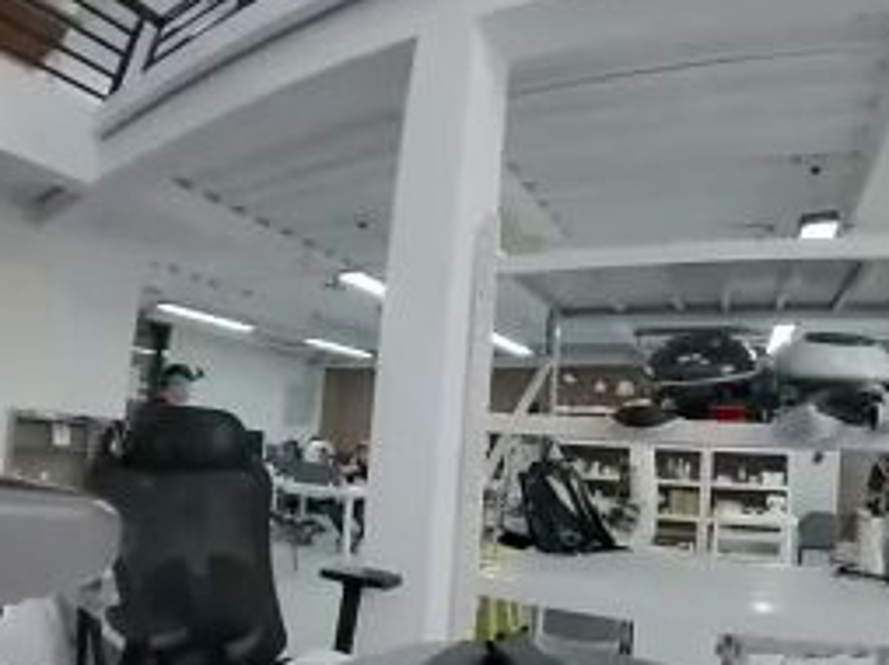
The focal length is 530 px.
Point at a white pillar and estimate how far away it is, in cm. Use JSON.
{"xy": [435, 355], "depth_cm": 132.1}
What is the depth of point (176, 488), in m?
1.206
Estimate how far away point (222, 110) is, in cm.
190.1
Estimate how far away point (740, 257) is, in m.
1.125
